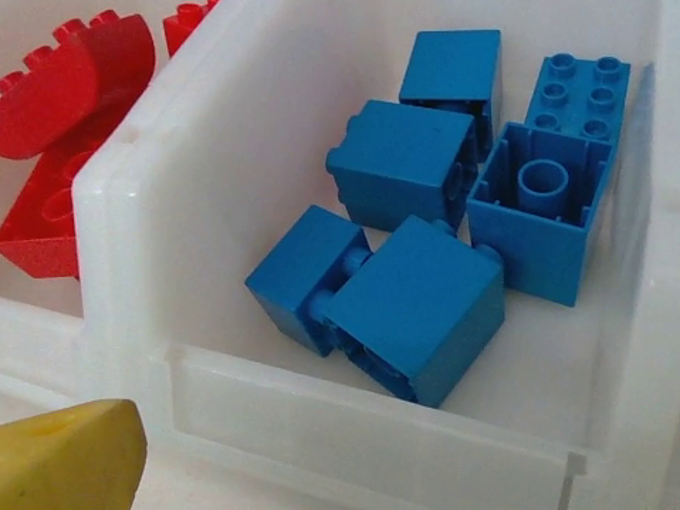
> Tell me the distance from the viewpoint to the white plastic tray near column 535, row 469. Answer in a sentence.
The distance from the camera to the white plastic tray comes out to 4.1 in.
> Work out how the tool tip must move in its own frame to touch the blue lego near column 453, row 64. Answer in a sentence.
In the gripper's own frame, the offset from the fingertips to the blue lego near column 453, row 64 is 0.5 in to the right, 1.4 in up and 5.3 in forward.
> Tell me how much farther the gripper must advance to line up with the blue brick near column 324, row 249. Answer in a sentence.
Along the tool axis, the blue brick near column 324, row 249 sits beyond the tool tip by 2.7 in.
